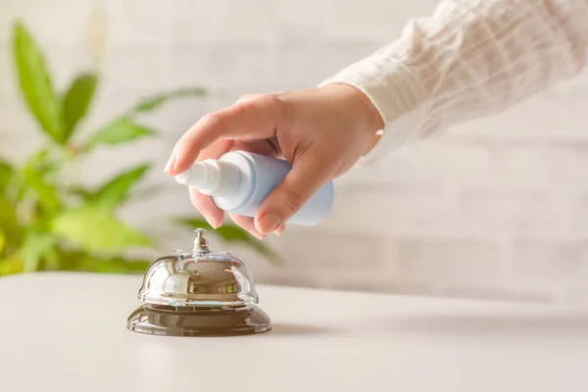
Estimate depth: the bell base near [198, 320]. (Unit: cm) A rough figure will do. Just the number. 75
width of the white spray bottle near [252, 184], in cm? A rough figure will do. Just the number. 4
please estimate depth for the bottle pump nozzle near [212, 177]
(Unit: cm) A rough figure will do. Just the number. 75
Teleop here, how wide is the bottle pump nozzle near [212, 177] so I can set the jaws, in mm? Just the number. 22
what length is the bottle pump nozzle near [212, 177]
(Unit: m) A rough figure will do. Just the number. 0.04
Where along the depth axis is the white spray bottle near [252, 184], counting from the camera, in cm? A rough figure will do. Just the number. 77
